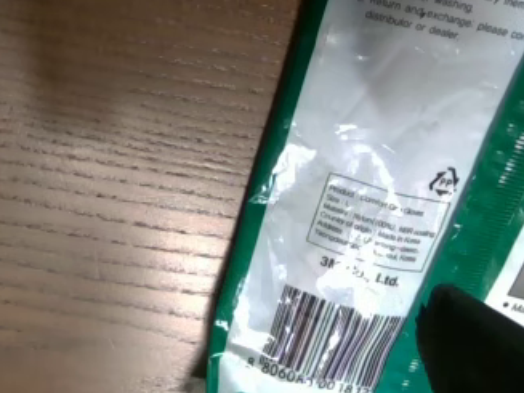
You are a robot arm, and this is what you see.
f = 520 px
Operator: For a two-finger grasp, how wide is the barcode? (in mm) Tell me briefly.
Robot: I'd put it at 35 mm.
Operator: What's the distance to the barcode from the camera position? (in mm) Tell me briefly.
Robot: The camera is 158 mm from the barcode.
